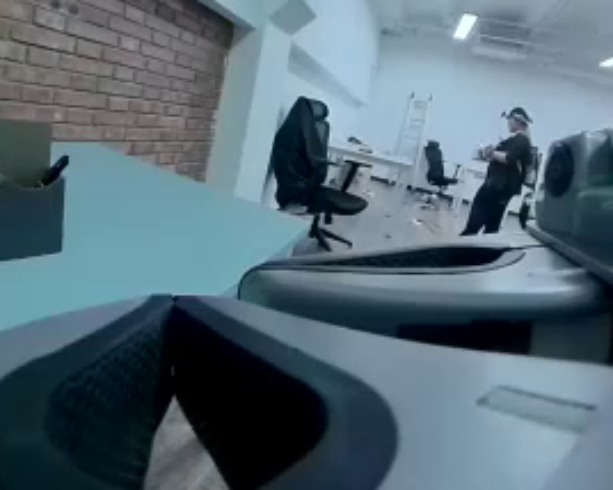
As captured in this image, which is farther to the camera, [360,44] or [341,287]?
[360,44]

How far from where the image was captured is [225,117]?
1677mm

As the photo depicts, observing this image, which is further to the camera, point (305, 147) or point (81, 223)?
point (305, 147)

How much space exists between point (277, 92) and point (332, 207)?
102.9 centimetres

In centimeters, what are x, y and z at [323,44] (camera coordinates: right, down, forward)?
(24.3, -162.8, 267.7)

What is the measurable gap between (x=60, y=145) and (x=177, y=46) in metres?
0.698

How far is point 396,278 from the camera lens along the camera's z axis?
99mm

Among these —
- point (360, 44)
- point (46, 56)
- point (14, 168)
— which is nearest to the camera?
point (14, 168)

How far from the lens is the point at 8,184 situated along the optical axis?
0.267 meters

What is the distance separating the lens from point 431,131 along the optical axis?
5.689 meters

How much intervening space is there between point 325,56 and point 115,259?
2.966m

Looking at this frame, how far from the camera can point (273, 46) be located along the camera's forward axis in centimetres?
165.6

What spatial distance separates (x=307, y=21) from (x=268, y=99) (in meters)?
0.537

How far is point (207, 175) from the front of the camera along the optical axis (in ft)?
5.864

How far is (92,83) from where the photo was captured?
86.0cm

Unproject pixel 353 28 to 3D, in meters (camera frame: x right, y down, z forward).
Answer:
(0.695, -2.366, 3.604)

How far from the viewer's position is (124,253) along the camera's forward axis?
16.71 inches

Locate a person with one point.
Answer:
[499, 175]
